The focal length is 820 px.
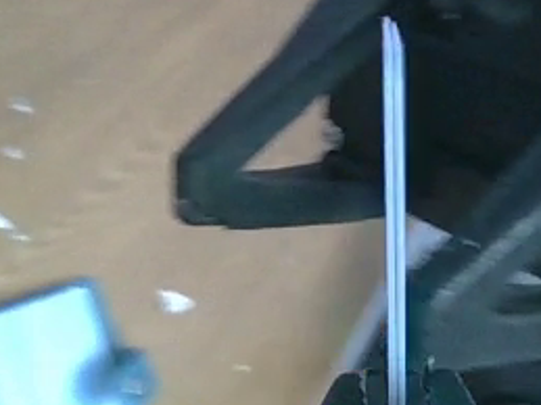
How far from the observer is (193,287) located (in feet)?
1.61

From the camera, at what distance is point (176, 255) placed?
48.8cm

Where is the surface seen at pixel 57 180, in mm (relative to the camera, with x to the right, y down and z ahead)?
(-108, -12, 445)

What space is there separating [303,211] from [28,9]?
12.90 inches

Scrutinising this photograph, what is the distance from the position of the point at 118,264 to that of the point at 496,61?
12.45 inches

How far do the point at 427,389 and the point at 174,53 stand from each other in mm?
462

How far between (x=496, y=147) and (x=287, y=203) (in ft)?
0.17

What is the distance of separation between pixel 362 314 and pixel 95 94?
0.808ft

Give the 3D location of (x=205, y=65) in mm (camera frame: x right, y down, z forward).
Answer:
(-41, -90, 544)

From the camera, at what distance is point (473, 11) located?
0.577ft

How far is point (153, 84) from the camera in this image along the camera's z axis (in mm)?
507

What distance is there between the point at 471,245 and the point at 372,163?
7.8 centimetres

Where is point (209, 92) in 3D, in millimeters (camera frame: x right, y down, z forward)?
(-38, -72, 541)

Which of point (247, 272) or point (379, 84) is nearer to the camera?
point (379, 84)

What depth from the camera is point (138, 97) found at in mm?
497

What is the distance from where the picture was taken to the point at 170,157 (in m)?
0.50

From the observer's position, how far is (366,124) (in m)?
0.19

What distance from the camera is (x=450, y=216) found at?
200mm

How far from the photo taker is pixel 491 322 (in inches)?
4.94
